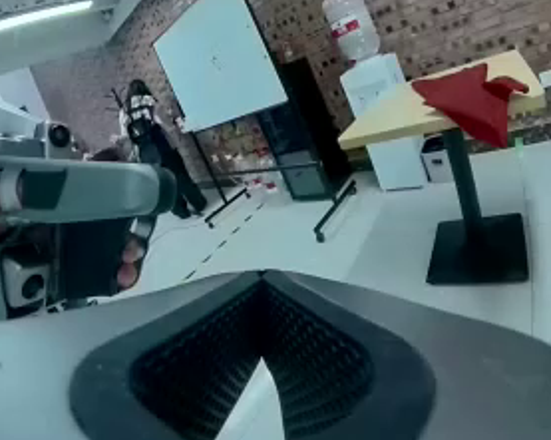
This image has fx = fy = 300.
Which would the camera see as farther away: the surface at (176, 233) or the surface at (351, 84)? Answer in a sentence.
From the camera's viewpoint, the farther of the surface at (176, 233) and the surface at (351, 84) is the surface at (176, 233).

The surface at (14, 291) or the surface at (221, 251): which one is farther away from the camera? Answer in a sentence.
Between the surface at (14, 291) and the surface at (221, 251), the greater distance from the camera belongs to the surface at (221, 251).

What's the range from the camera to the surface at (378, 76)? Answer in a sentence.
The range from the camera to the surface at (378, 76) is 5.0 feet.

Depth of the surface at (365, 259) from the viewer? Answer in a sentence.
The z-distance from the camera to the surface at (365, 259) is 5.2 feet.

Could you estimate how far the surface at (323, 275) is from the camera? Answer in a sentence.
From the lens, the surface at (323, 275) is about 5.3 feet away.

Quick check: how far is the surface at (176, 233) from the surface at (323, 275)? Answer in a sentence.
The distance from the surface at (176, 233) to the surface at (323, 275) is 5.9 feet.

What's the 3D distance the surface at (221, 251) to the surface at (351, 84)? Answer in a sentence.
A string stretched from the surface at (221, 251) to the surface at (351, 84) would measure 4.9 feet.

